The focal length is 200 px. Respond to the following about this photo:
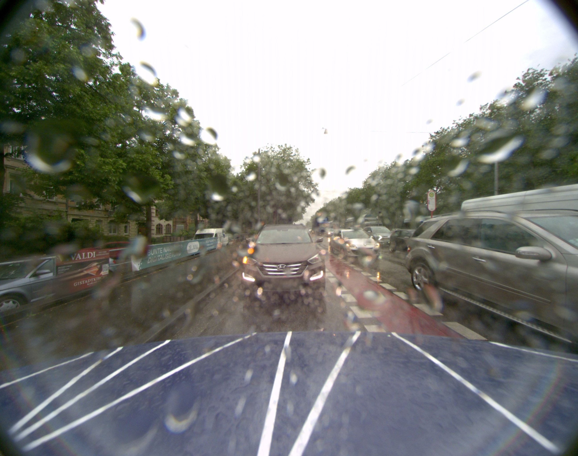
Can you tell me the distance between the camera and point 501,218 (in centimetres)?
579

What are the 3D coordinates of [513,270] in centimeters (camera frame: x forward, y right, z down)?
(257, 283, 51)

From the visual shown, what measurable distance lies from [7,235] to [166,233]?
39.0m

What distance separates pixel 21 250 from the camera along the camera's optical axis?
1457cm

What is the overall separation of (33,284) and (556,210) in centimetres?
1276

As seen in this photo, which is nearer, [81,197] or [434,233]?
[434,233]

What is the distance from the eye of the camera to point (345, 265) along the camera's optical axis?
348 inches

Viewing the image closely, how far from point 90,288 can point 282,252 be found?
446 centimetres

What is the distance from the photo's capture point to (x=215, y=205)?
29.0m

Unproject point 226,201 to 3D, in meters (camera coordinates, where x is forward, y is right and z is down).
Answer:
(31.74, -10.04, -4.52)

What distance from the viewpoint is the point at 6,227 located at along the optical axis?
869 centimetres

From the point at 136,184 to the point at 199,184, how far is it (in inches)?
466

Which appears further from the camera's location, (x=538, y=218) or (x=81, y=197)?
(x=81, y=197)

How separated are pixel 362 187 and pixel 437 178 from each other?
36.6 metres

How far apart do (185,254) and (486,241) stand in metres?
9.73

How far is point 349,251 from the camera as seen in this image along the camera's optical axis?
939 cm

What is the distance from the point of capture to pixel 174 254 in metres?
8.17

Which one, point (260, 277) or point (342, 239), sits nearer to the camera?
point (260, 277)

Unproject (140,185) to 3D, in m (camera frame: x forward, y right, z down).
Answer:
(10.63, -7.84, -2.34)

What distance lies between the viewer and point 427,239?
4417 millimetres

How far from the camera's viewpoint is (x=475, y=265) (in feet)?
10.4

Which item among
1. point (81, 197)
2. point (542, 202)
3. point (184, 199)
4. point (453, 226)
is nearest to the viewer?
point (453, 226)

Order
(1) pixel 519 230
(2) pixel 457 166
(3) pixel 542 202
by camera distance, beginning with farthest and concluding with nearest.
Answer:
1. (2) pixel 457 166
2. (3) pixel 542 202
3. (1) pixel 519 230
